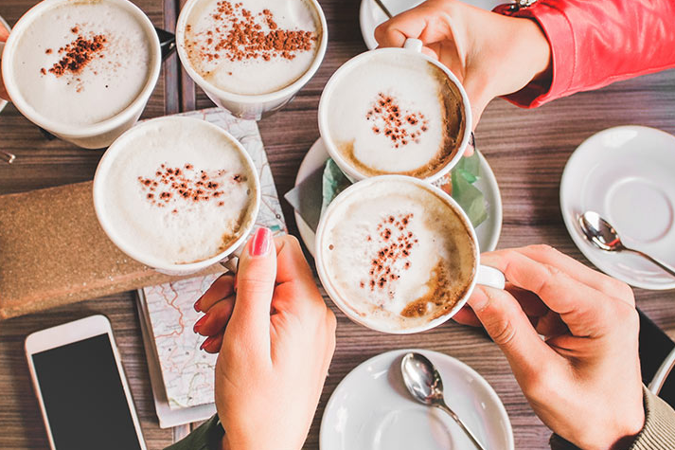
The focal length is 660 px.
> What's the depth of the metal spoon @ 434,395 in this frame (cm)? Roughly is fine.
50 cm
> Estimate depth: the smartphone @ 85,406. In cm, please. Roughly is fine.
49 cm
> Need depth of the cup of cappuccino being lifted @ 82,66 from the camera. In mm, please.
448 mm
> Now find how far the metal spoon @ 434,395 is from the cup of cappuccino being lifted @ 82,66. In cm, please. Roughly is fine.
35 cm
